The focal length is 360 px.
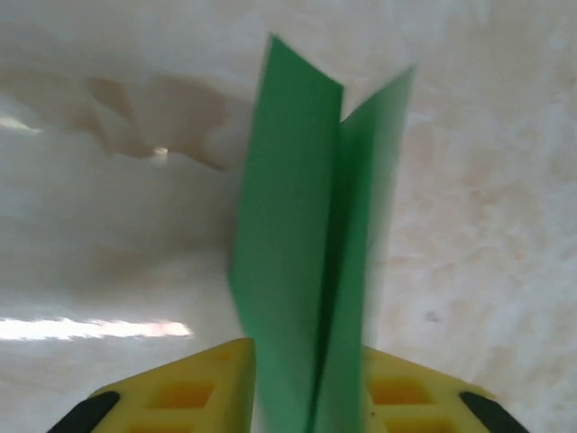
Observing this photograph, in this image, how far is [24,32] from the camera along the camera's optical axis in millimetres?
86

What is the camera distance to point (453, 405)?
5.9 cm

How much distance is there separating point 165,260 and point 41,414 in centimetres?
6.1

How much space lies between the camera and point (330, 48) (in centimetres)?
12.4

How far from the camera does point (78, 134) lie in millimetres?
97

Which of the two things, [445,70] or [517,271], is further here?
[517,271]

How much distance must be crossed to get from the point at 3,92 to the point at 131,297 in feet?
0.217

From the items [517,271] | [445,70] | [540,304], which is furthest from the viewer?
[540,304]

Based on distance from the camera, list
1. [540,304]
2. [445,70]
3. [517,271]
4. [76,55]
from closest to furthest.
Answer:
[76,55]
[445,70]
[517,271]
[540,304]

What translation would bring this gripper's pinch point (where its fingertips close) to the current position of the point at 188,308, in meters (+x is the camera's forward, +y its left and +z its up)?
(0.031, 0.036, 0.004)

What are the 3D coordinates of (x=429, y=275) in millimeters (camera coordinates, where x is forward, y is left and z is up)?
(181, -72, -28)

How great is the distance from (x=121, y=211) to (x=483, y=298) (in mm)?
202

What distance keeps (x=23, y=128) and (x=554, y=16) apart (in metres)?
0.232

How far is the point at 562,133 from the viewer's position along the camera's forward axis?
0.205m

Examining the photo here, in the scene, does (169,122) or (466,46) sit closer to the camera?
(169,122)

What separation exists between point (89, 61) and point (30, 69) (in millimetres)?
14

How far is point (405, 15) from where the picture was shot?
0.444ft

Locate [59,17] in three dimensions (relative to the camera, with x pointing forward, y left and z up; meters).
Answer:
(0.089, 0.058, 0.051)

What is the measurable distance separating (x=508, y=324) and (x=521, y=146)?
0.117 metres

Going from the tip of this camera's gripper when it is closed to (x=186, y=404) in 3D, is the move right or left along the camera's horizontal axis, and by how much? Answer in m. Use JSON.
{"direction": "left", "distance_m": 0.021}

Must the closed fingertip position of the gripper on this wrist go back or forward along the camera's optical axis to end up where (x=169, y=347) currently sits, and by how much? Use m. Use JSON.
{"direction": "forward", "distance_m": 0.032}

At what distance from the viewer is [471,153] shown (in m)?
0.173

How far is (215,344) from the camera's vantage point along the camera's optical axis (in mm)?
133

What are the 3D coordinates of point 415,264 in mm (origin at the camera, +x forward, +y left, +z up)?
(174, -62, -22)

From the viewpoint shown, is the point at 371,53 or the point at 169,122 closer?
the point at 169,122

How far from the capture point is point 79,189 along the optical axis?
0.100 m

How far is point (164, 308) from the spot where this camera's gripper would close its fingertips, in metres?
0.051
